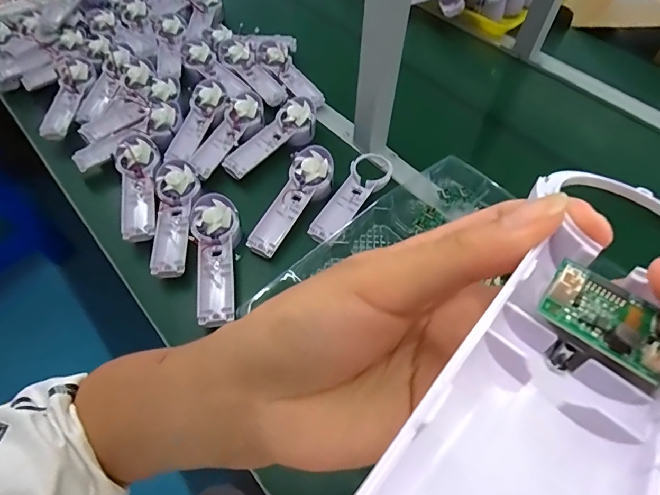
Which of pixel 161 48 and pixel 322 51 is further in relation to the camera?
pixel 322 51

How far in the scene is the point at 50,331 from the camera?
133.7cm

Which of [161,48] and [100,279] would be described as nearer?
[161,48]

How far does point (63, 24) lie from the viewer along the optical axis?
79.9cm

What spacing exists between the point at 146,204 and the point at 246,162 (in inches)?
6.09

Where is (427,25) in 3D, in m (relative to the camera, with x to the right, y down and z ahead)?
(0.202, -0.461, 0.874)

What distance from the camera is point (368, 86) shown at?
0.577 meters

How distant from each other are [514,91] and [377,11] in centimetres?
51.4

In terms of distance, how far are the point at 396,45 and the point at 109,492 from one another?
0.548 m

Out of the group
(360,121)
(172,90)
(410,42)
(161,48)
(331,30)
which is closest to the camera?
(360,121)

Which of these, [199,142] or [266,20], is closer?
[199,142]

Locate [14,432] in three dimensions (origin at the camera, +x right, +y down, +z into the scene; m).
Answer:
(-0.198, 0.116, 0.259)

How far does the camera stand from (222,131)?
66.2cm

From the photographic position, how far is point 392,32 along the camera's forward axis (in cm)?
52.4

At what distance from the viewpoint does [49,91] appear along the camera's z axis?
70.6 centimetres

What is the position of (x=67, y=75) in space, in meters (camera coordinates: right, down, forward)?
(-0.453, -0.297, 0.715)

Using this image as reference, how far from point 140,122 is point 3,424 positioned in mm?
513

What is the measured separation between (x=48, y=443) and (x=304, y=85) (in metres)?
0.643

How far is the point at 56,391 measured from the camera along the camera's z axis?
29.0 cm

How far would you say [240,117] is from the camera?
66.2cm

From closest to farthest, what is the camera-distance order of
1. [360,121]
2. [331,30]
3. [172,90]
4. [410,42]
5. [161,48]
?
1. [360,121]
2. [172,90]
3. [161,48]
4. [410,42]
5. [331,30]

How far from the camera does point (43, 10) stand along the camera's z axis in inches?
31.73

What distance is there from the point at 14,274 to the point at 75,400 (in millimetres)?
1210
